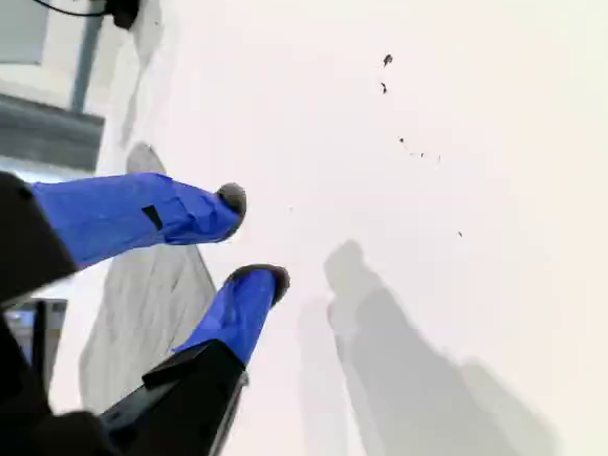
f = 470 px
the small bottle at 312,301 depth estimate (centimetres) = can't see any small bottle
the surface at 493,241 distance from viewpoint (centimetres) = 10.3
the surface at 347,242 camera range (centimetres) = 14.6
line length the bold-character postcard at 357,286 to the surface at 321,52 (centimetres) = bold-character postcard not visible
